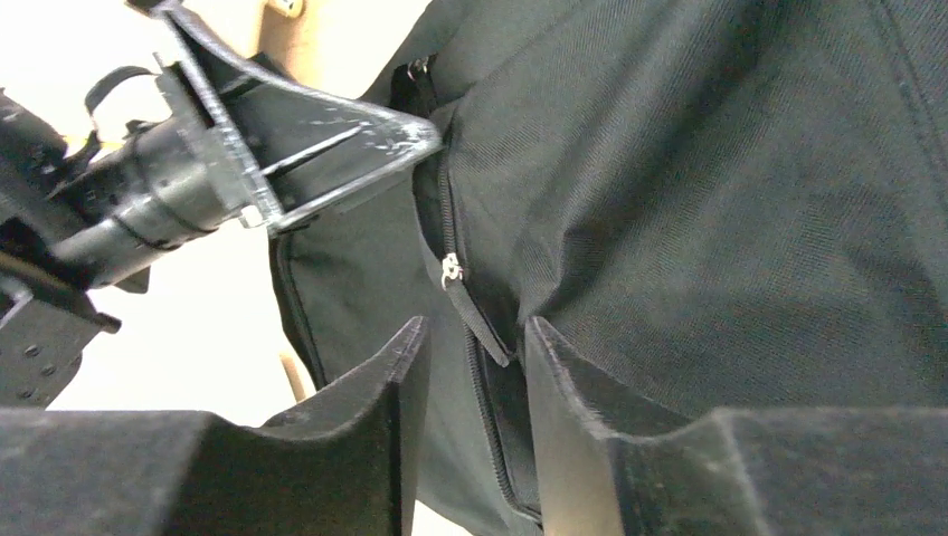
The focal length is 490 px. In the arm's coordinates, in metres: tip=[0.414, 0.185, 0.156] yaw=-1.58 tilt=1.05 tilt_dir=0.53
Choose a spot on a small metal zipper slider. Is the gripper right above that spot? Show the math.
Small metal zipper slider: at (452, 273)
Where the gripper would land: (579, 307)
Gap right in the image ≈ -0.064 m
Gap up in the image ≈ 0.012 m
Image right, in the arm's axes = (cos(yaw), sin(yaw)) = (cos(-1.58), sin(-1.58)) = (-0.009, -1.000)
Image up, in the arm's axes = (-sin(yaw), cos(yaw)) = (1.000, -0.009)
Move = gap right × image right + gap up × image up = -0.064 × (-0.009, -1.000) + 0.012 × (1.000, -0.009) = (0.013, 0.064) m
New position = tip + move = (0.414, 0.185) + (0.013, 0.064) = (0.427, 0.249) m
Length of the move = √(0.013² + 0.064²) = 0.065 m
Lined up (within 0.02 m)? 0.065 ≥ 0.02, so no
